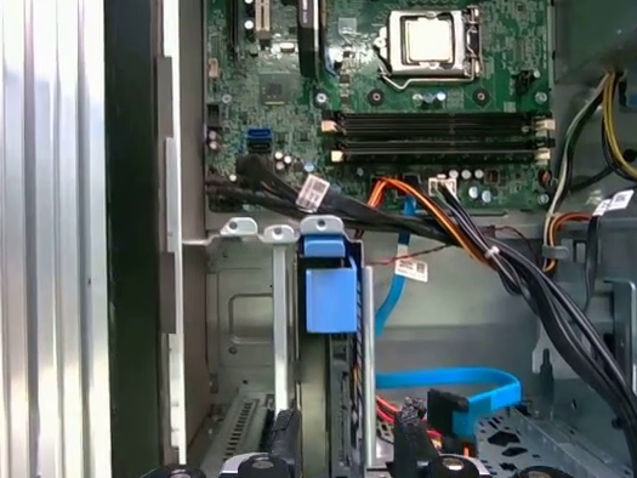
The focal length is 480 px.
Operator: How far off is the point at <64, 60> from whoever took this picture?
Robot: Approximately 354 mm
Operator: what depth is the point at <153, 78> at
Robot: Approximately 182 mm
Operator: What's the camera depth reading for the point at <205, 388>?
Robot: Approximately 325 mm
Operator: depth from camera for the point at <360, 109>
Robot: Approximately 339 mm
